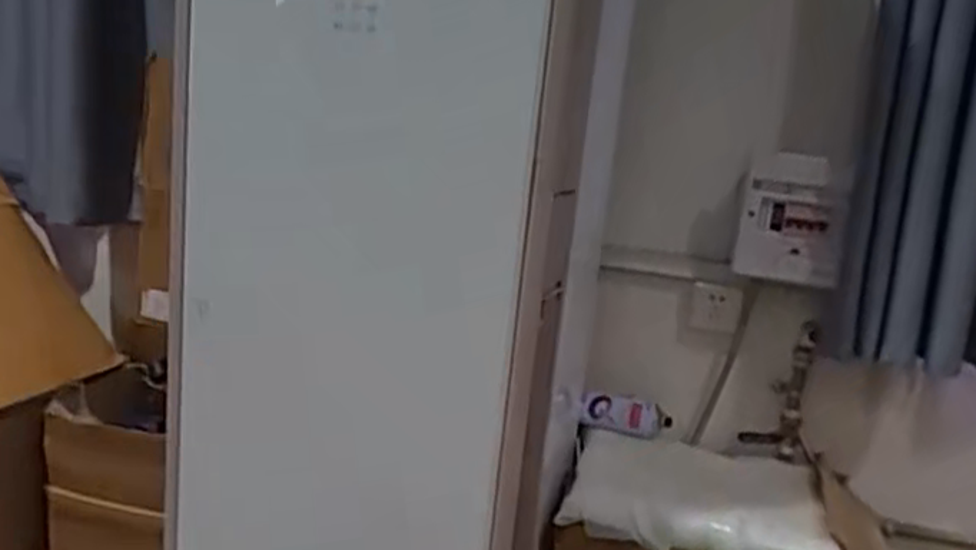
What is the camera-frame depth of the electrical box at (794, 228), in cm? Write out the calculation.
Opposite edges: (802, 153), (782, 281)
True size parallel to the image plane ≈ 20.9 cm
Size in the image = √((802 − 782)² + (281 − 153)²) = 130 px
Focal length ≈ 910 px
Distance from the camera = focal length × true size / size in the image = 910 × 20.9 / 130 = 146.3 cm
